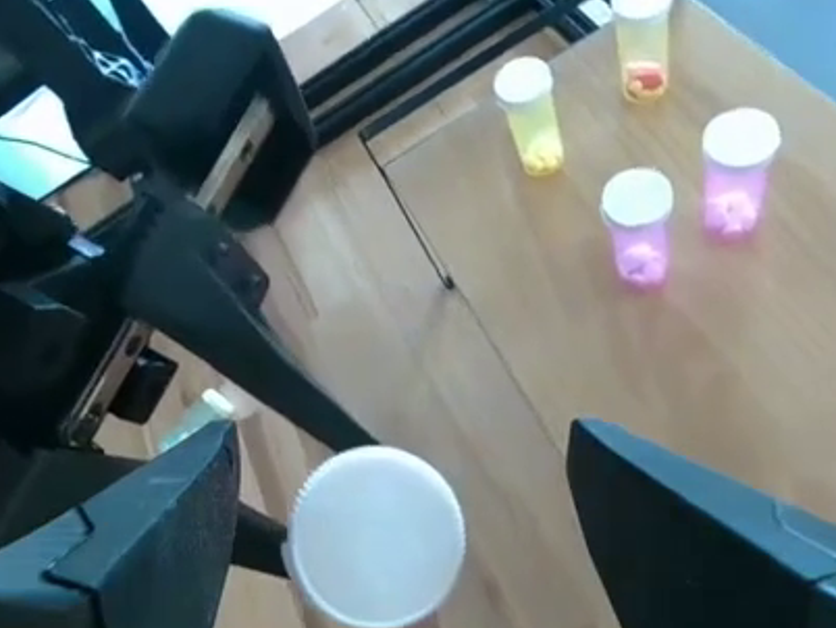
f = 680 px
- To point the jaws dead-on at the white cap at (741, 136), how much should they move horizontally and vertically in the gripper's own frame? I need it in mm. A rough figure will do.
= right 141 and up 35
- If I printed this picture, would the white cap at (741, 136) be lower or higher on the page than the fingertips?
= higher
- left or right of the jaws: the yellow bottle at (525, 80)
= right
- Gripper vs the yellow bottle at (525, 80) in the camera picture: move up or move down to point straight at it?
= up
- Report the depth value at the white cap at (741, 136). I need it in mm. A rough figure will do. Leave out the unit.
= 262
